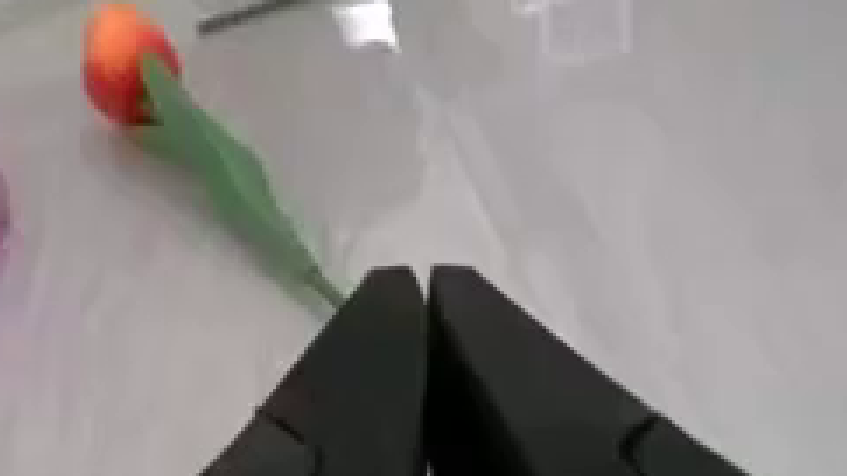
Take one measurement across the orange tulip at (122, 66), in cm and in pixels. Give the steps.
True size ≈ 3.5 cm
Edge pixels: (99, 111), (148, 18)
Size in the image = √((148 − 99)² + (111 − 18)²) = 105 px
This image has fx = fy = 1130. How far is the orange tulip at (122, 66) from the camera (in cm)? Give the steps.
Distance = focal length × true size / size in the image = 1130 × 3.5 / 105 = 37.7 cm
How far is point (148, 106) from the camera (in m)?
0.374
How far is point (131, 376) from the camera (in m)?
0.286
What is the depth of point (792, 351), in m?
0.255
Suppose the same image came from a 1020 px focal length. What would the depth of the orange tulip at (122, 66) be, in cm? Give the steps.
Distance = focal length × true size / size in the image = 1020 × 3.5 / 105 = 34.0 cm
